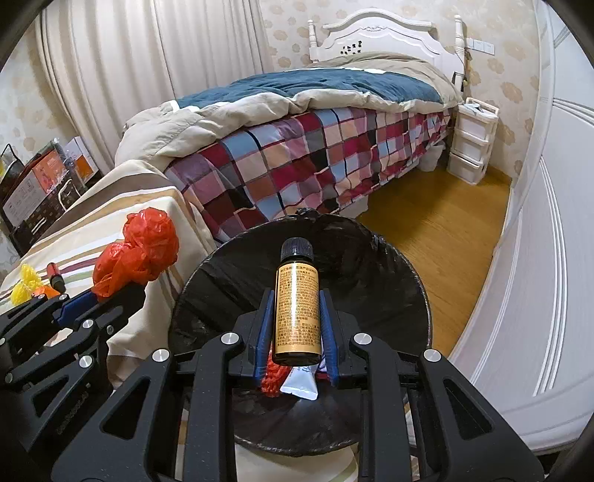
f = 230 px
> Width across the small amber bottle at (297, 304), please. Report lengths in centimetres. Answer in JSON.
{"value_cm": 2.2}
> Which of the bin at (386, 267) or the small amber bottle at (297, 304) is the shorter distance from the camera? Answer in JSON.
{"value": "small amber bottle"}
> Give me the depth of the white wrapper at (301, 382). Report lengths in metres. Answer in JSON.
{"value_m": 0.214}
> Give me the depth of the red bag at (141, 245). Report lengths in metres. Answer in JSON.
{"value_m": 0.110}
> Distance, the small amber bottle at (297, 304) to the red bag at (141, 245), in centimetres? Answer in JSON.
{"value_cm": 9.4}
